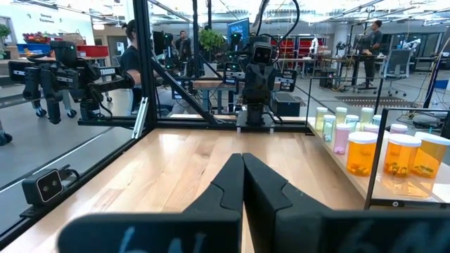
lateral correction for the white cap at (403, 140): right
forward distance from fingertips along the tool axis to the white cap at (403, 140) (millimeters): 246
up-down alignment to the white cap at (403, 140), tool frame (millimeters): down by 99
